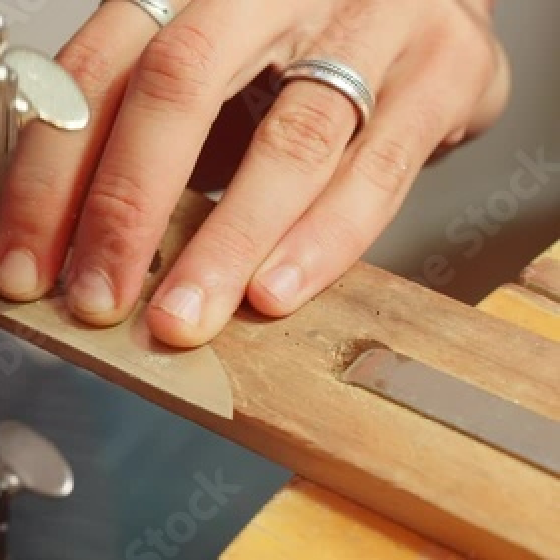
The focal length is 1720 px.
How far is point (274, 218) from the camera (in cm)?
36.4
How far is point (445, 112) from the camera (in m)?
0.403
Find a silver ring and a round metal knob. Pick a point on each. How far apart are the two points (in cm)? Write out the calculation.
Silver ring: pixel (335, 80), depth ≈ 38.5 cm
Round metal knob: pixel (46, 88), depth ≈ 33.2 cm
Difference across the image ≈ 6.5 cm
Depth difference = 38.5 - 33.2 = 5.3 cm
Total distance = √(difference across the image² + depth difference²) = √(6.5² + 5.3²) = 8.4 cm
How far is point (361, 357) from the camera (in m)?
0.347
